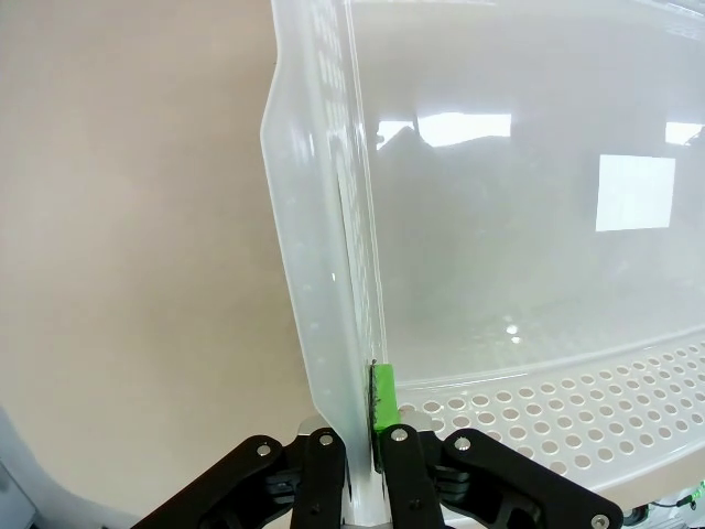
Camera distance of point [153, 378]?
I'd estimate 0.234 metres.

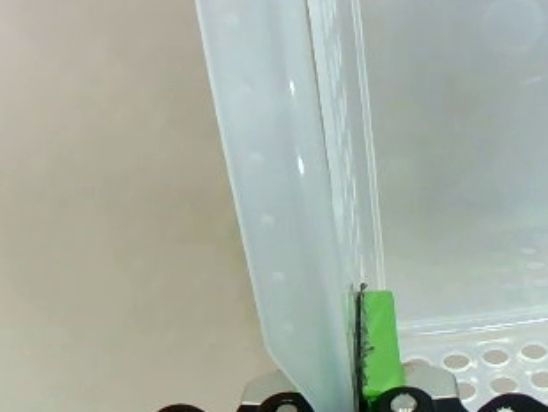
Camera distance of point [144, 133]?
I'd estimate 0.199 metres.

